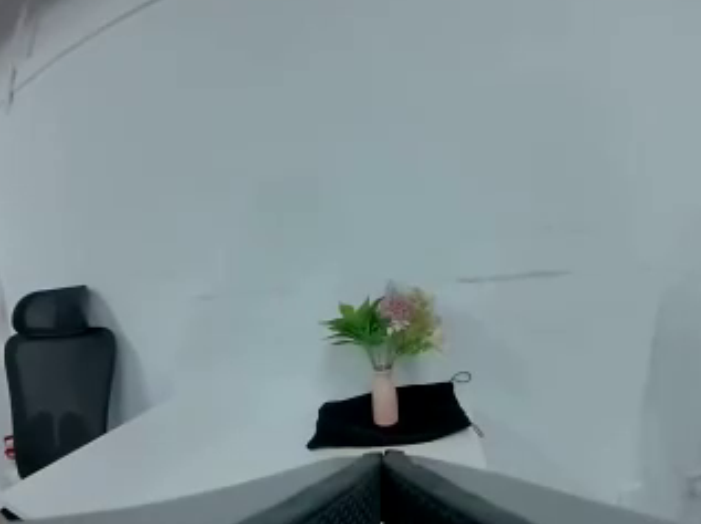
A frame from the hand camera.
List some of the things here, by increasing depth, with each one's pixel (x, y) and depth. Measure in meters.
pink vase with flowers: [396, 323]; 0.636 m
black cloth bag: [427, 412]; 0.740 m

